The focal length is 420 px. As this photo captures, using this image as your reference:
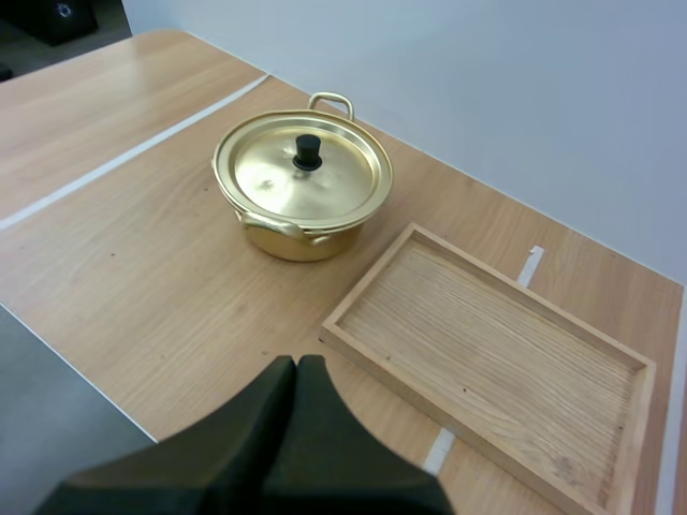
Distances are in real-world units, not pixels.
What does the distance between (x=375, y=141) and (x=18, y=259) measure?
356mm

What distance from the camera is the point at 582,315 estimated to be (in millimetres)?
423

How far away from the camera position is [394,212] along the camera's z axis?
48.0cm

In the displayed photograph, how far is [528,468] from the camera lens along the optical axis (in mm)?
302

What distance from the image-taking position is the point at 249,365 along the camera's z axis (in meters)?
0.346

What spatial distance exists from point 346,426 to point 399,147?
0.519 metres

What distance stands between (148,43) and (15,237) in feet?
1.310

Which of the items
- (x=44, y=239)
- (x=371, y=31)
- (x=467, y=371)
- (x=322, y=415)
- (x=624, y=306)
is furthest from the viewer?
(x=371, y=31)

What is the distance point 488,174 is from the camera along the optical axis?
0.522m

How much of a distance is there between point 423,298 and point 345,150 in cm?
16.9

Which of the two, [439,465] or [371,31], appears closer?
[439,465]

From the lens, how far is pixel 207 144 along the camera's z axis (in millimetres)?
511

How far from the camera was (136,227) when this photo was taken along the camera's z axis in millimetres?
418

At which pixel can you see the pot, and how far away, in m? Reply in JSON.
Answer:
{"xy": [301, 204], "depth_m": 0.367}

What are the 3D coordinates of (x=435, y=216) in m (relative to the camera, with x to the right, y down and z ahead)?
(0.101, -0.053, 0.485)

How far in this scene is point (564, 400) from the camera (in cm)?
35.4

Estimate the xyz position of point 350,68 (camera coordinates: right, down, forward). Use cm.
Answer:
(0.3, -25.3, 54.1)

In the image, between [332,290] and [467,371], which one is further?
[332,290]

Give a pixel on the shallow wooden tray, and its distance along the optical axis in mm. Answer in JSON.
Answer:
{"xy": [499, 358], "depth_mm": 370}
